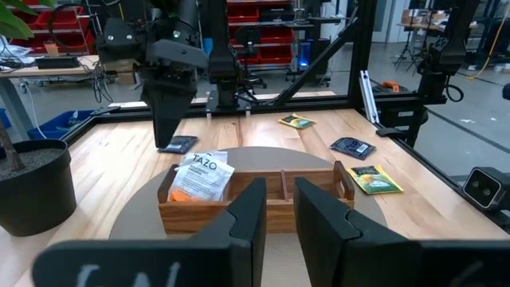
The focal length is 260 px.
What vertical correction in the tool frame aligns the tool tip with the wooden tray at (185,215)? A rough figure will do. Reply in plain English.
Move the gripper 14 centimetres down.

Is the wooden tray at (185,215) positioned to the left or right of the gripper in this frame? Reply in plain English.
Pretty sure it's left.

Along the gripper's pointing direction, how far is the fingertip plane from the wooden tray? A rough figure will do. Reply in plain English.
Around 18 centimetres to go.

